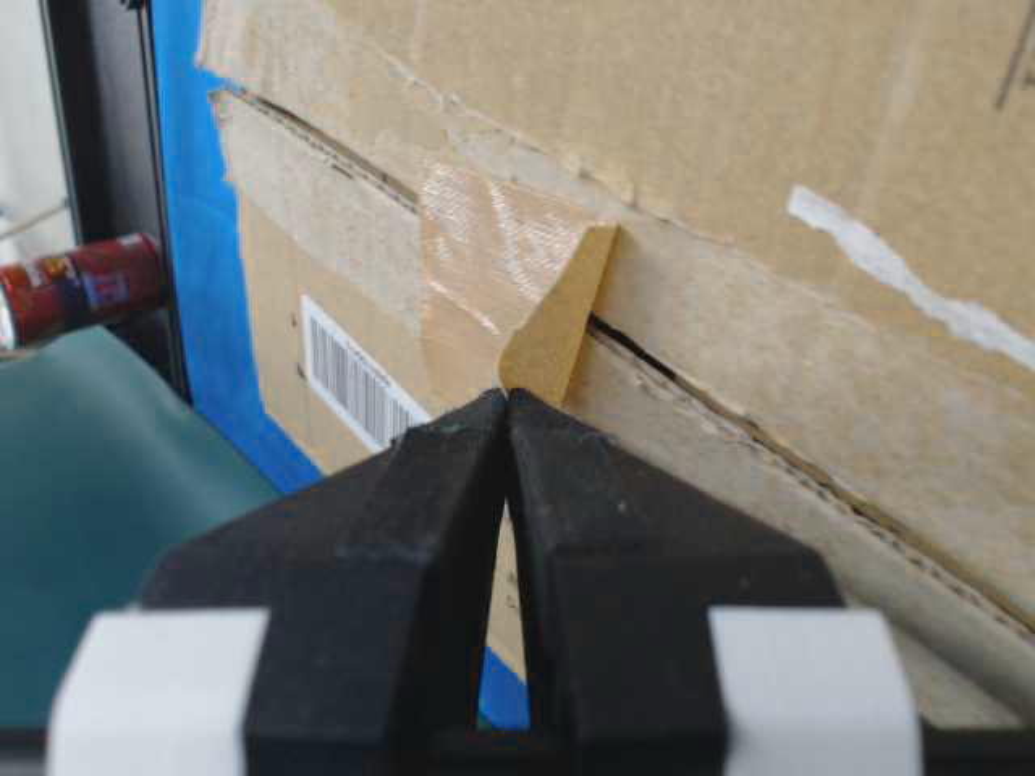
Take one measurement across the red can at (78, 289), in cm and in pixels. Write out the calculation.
Real size: about 4.4 cm
Edge pixels: (69, 251), (87, 325)
Size in pixels = sqrt((87 - 69)^2 + (325 - 251)^2) = 76 px
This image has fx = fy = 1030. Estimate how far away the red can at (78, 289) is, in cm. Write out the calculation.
Depth = focal length * real size / size in pixels = 1030 * 4.4 / 76 = 59.6 cm
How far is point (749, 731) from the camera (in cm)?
6.2
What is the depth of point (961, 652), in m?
0.121
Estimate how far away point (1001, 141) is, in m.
0.101
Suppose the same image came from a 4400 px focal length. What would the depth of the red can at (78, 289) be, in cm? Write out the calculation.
Depth = focal length * real size / size in pixels = 4400 * 4.4 / 76 = 254.7 cm
